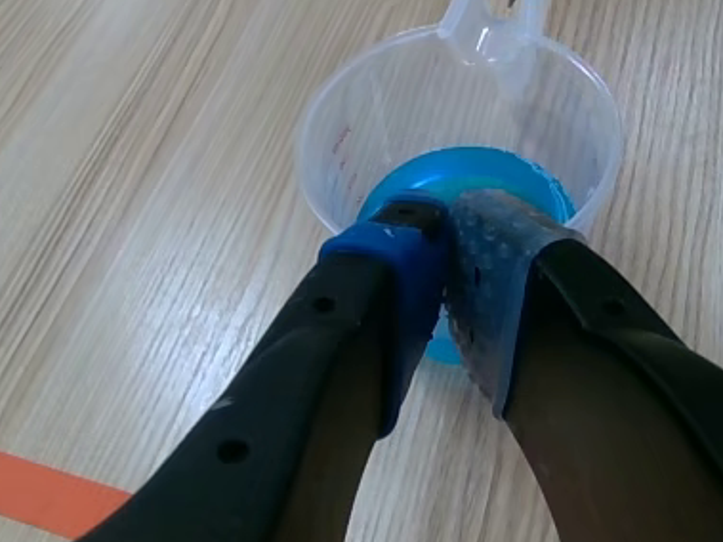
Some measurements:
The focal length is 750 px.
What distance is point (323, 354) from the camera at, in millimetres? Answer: 84
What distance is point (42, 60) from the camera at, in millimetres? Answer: 404
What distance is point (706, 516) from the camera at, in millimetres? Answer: 68
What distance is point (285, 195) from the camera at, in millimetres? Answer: 324
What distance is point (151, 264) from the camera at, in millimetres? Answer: 316
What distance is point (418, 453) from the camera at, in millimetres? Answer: 254
